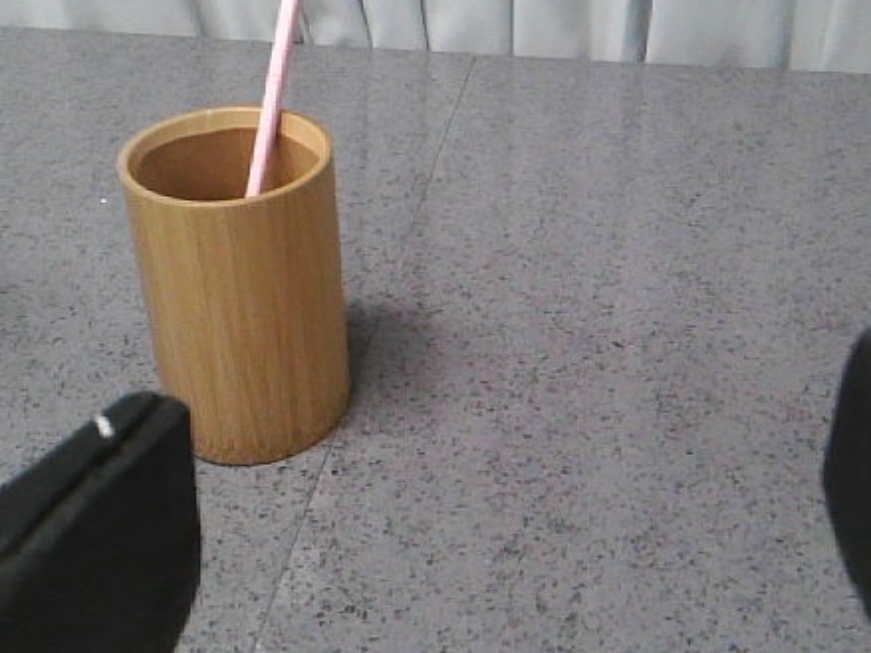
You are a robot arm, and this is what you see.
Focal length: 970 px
Does the TCP fall short of the tan bamboo holder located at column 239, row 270 after 49 cm along its heading? Yes or no?
No

How should I move, left or right, to get my gripper in line with the tan bamboo holder? Answer in a sentence.
Relative to the gripper, the tan bamboo holder is on the left.

